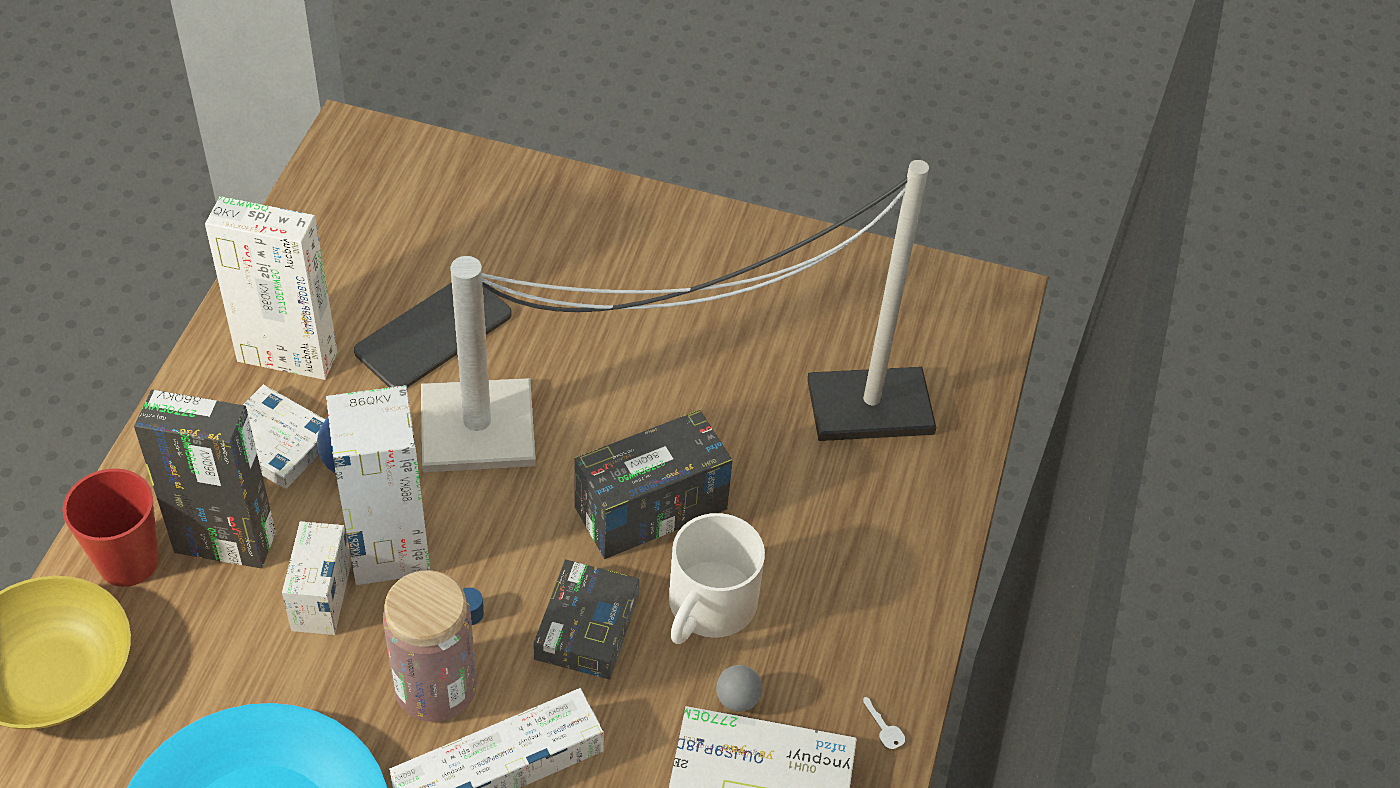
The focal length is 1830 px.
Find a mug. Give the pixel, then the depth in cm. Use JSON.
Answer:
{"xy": [714, 564], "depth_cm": 168.3}

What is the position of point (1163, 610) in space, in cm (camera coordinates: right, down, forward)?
(66.2, 30.9, 261.6)

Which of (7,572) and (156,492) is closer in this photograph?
(156,492)

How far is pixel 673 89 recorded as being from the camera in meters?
3.23

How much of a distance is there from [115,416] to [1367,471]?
1.89 m

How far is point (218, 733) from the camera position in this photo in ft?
5.04

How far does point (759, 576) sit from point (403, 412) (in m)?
0.34

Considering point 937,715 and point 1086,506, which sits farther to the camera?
point 937,715

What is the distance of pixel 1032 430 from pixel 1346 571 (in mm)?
497

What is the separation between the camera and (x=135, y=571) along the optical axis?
162.4 centimetres

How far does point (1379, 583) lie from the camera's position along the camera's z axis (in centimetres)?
266.4

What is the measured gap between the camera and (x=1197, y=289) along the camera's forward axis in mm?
3003

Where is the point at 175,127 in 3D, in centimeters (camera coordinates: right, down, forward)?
(-89.1, -45.3, 311.3)

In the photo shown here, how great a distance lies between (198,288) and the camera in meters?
2.90

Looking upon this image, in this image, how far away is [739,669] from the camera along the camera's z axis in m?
1.58

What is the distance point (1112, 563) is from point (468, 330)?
2.160 feet

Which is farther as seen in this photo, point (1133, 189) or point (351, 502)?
point (1133, 189)

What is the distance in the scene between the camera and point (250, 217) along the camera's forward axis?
1.66 m
